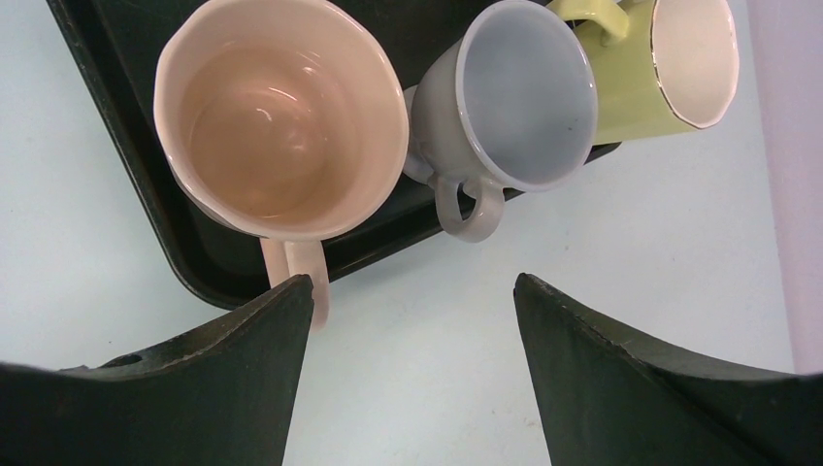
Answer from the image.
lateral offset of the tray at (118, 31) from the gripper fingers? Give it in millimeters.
Just about 137 mm left.
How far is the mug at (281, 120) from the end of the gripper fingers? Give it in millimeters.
131 mm, roughly.
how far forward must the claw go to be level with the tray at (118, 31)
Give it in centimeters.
11.3 cm from the fingertips.
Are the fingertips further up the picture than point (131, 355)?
Yes.
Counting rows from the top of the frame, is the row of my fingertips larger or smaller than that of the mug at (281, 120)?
The row number is larger for the fingertips.
